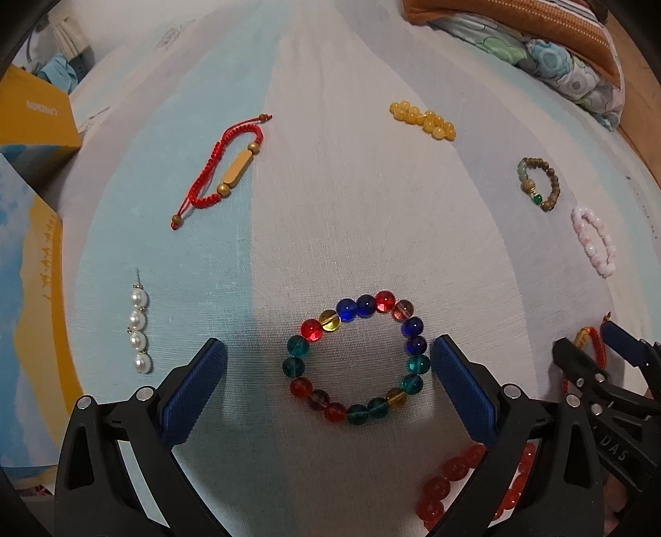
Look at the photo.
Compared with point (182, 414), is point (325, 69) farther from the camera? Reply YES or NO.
YES
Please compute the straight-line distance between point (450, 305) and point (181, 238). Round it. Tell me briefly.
Around 0.15 m, point to point.
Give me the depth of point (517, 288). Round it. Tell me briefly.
About 0.12 m.
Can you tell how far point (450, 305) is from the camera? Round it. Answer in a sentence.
The depth is 0.12 m.
